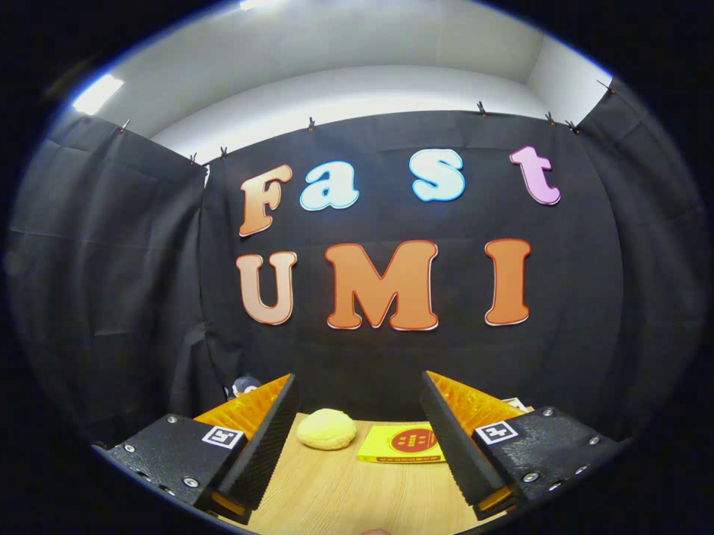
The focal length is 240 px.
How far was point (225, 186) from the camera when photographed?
3.824ft

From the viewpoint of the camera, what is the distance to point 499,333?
651mm

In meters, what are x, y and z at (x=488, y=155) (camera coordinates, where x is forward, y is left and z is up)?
(0.744, -0.497, 0.498)

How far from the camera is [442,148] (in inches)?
31.81

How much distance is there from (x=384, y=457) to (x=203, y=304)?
1.102 meters

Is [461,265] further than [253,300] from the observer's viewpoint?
No

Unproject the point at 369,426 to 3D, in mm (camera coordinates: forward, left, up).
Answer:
(616, -37, -577)

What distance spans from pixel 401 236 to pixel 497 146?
1.981 ft

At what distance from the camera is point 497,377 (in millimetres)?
623

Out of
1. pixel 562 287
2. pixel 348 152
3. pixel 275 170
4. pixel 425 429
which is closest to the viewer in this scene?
pixel 425 429

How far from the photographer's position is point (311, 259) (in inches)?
35.31

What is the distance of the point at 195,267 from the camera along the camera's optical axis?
1065 millimetres

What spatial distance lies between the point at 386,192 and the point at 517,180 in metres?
0.499

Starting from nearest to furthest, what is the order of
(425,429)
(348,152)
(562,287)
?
(425,429)
(562,287)
(348,152)

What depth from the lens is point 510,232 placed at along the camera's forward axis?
2.254 ft

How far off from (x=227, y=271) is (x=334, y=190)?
658 mm

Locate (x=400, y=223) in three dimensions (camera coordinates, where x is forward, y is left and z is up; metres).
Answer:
(0.810, -0.147, 0.173)

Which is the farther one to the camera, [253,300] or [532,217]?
[253,300]

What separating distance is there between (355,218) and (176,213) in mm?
1000

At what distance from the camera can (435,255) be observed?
75.2cm

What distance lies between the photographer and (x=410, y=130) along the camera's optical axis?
86.3 centimetres

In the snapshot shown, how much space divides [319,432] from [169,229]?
1231 millimetres

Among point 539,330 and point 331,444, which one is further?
point 539,330
